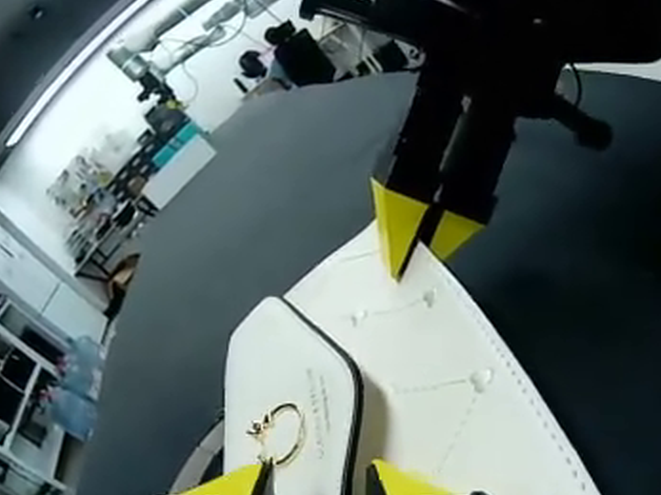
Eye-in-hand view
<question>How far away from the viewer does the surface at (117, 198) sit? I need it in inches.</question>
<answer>193.8 inches</answer>
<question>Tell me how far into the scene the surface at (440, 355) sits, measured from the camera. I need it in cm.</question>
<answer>13.1 centimeters</answer>
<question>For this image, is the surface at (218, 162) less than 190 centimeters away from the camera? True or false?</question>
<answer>true</answer>
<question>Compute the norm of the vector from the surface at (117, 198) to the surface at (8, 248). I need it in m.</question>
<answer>1.641 meters</answer>
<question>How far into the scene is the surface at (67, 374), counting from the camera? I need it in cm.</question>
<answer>274.0 centimeters</answer>
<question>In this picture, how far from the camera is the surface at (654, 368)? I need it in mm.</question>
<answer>116 millimeters</answer>
